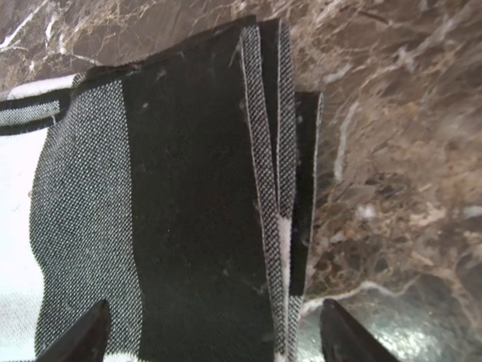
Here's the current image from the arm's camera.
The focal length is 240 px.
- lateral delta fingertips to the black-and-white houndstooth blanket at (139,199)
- Roughly 45 millimeters left for the black-and-white houndstooth blanket at (139,199).
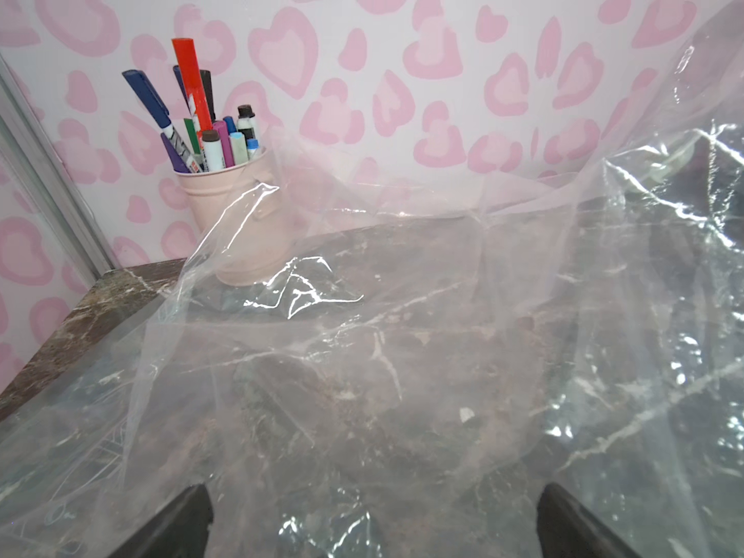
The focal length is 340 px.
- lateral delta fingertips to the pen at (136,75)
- Roughly 184 millimeters left for the pen at (136,75).
